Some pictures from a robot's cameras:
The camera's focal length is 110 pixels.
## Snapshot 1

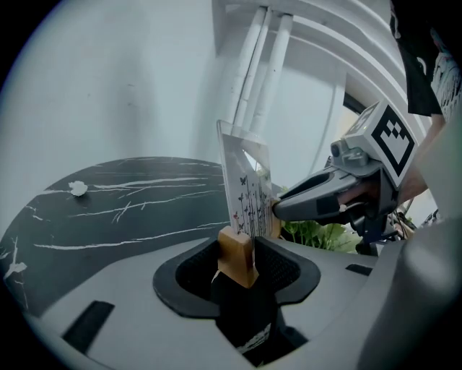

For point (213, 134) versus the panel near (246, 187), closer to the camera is the panel near (246, 187).
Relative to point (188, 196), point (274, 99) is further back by 441 mm.
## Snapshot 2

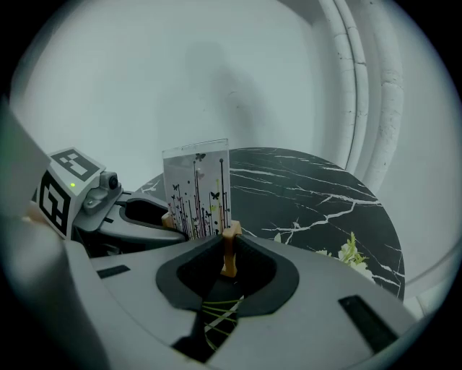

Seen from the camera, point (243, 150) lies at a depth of 516 mm.
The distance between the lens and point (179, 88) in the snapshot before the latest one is 449 mm.
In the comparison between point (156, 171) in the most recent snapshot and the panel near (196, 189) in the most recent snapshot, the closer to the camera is the panel near (196, 189) in the most recent snapshot.
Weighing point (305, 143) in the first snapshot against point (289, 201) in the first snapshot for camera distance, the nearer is point (289, 201) in the first snapshot.
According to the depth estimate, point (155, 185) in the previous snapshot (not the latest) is 224 mm from the camera.
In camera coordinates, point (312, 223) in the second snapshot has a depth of 153 mm.
